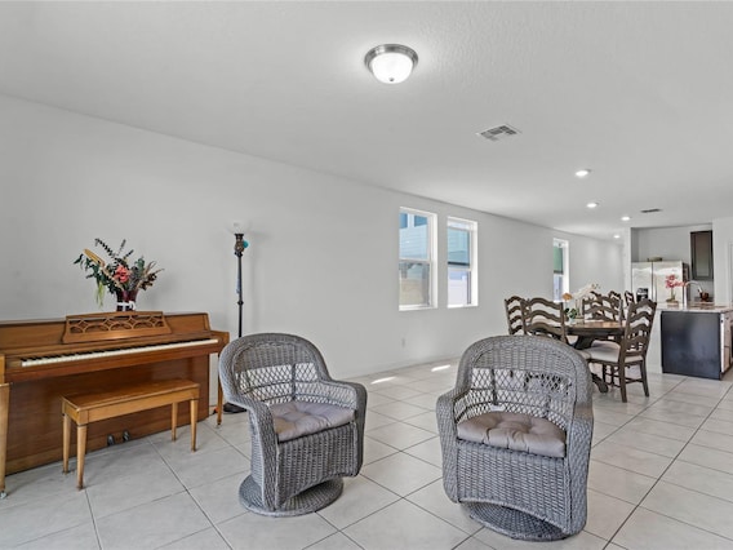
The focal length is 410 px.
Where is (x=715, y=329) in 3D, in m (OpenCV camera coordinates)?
(4.26, 0.67, 5.01)

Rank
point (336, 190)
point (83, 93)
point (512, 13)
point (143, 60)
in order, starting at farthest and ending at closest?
1. point (336, 190)
2. point (83, 93)
3. point (143, 60)
4. point (512, 13)

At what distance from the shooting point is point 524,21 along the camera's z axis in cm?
206

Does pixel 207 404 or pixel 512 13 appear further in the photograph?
pixel 207 404

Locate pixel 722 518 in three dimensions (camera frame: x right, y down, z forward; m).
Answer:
(1.76, 1.20, 2.03)

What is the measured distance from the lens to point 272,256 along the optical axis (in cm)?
435

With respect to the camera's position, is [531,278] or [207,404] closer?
[207,404]

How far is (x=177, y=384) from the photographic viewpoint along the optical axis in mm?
2909

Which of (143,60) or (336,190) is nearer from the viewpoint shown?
(143,60)

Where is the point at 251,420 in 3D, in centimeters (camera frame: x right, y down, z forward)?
(-59, 74, 210)

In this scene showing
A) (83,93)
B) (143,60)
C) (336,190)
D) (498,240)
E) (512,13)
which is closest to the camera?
(512,13)

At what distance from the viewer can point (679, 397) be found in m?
4.24

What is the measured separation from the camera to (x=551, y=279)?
28.7 ft

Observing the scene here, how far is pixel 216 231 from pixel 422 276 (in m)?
3.26

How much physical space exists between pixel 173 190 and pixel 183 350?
152cm

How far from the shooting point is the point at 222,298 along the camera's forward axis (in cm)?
396

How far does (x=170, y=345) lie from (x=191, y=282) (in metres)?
0.96

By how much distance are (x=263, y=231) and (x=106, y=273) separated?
1.61 m

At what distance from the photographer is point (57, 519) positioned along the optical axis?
2.04 m

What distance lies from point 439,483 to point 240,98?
286cm

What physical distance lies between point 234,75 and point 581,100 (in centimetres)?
239

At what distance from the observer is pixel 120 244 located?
3.35 meters

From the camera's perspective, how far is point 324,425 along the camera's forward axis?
7.18 feet
